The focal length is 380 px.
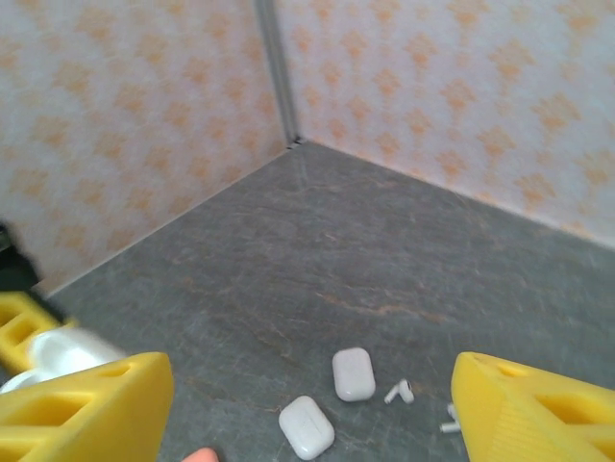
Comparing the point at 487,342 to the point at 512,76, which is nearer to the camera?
the point at 487,342

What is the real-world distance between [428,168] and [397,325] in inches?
13.90

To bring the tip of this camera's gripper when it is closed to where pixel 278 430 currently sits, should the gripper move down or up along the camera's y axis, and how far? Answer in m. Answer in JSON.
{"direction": "down", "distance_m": 0.185}

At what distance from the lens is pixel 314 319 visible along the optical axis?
0.51 m

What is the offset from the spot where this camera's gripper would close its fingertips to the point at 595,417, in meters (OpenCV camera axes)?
(0.051, -0.001, -0.026)

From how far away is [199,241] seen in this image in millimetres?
683

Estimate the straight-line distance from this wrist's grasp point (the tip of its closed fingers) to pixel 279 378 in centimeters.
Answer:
38.9

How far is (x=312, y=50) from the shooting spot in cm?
77.7

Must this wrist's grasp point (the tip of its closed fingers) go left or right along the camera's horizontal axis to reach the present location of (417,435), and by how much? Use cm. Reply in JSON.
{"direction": "right", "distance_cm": 10.8}

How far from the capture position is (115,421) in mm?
68

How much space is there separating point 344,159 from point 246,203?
0.766 feet

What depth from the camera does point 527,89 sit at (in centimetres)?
51.4

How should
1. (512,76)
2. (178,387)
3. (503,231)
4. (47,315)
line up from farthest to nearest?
(503,231), (512,76), (178,387), (47,315)

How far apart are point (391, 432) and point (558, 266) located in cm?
32.4

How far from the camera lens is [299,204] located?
71.5cm

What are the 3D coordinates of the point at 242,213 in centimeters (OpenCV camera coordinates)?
(-13.3, -2.8, 72.7)

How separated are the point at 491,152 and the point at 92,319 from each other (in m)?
0.68

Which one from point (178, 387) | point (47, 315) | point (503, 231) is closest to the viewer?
point (47, 315)

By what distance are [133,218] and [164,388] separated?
2.520 feet

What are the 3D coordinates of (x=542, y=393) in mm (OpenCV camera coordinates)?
(43, 31, 70)

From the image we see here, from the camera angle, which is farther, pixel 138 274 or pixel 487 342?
pixel 138 274

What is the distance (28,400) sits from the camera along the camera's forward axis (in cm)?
6.7

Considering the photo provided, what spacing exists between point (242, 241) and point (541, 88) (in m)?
0.51

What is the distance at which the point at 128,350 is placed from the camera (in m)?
0.52

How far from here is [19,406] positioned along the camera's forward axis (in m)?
0.07

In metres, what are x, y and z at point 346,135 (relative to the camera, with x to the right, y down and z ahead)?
(0.078, -0.206, 0.837)

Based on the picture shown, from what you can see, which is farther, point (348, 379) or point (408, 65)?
point (408, 65)
